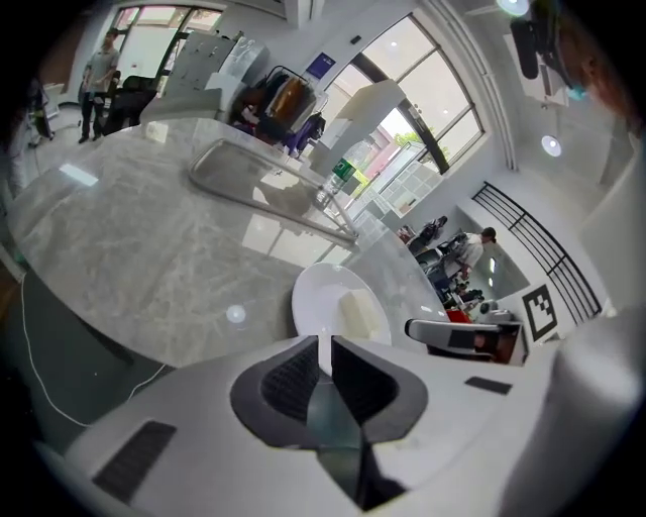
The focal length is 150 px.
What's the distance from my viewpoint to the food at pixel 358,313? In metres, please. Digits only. 0.175
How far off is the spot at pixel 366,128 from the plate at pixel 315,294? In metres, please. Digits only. 1.948
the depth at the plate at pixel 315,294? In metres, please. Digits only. 0.168
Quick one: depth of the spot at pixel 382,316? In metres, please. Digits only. 0.210
